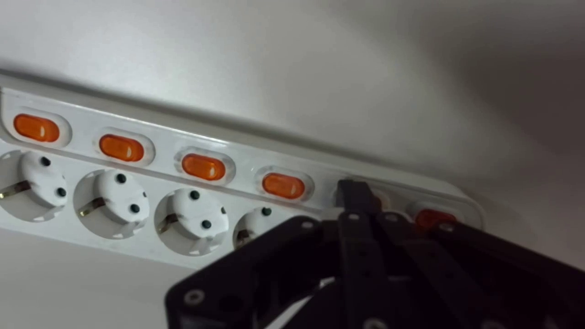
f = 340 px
Q1. What's the depth of the strip at (244, 182) in this frame (centimeters)? Not visible? Then just say "missing".
A1. Roughly 17.6cm

Q2. Estimate, in the real 3D scene, the distance from the point at (375, 85) to the point at (33, 64). Give it in centimeters.
A2. Roughly 19.8cm

Q3. At which pixel can you see a switch, and how far away, in centimeters? Not visible? Then just say "missing".
A3. (377, 203), 14.5cm

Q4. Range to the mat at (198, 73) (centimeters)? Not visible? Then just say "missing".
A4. missing

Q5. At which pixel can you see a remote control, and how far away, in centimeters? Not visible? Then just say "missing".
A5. missing

